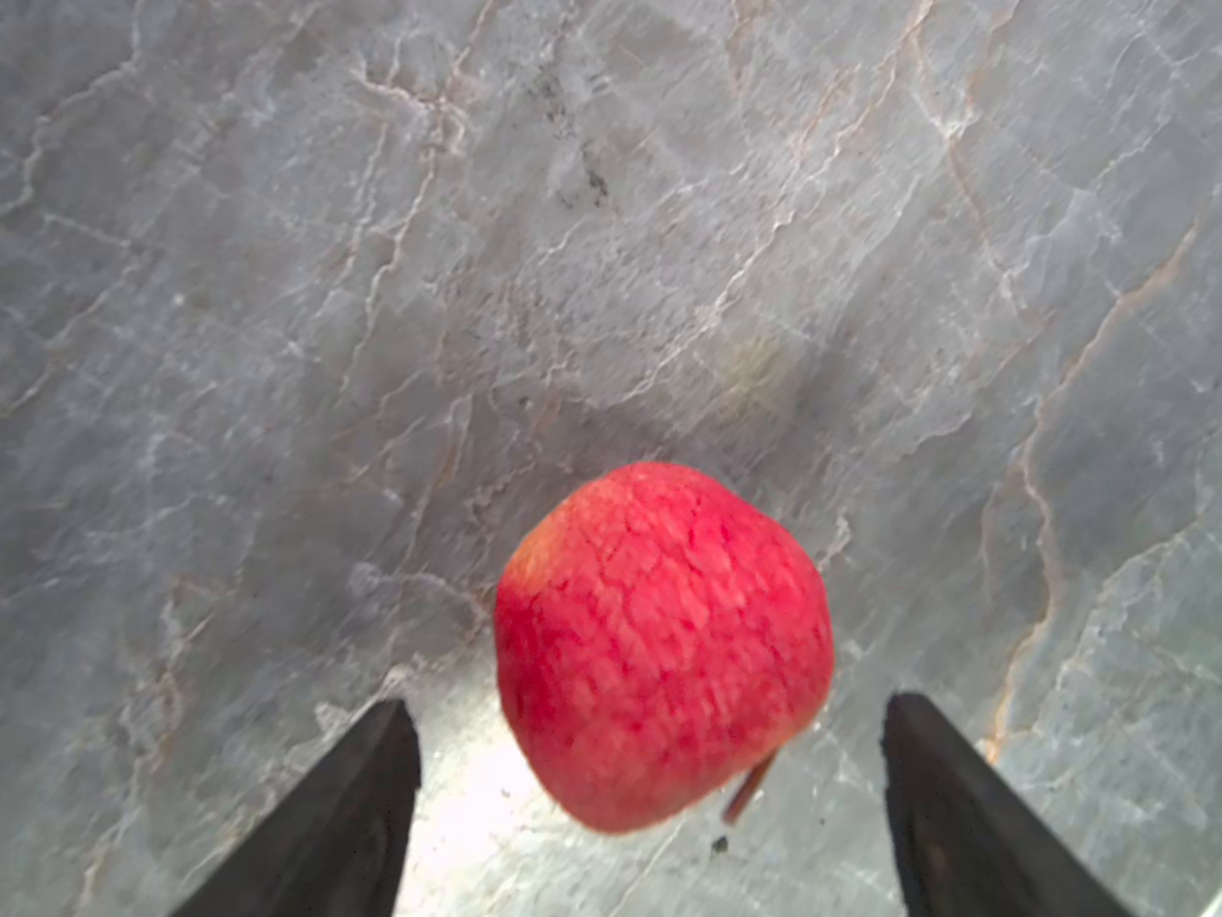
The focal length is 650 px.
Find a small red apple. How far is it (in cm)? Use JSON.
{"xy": [659, 597], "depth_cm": 8.9}
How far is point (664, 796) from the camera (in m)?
0.086
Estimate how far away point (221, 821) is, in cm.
11.9
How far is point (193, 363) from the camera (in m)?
0.116
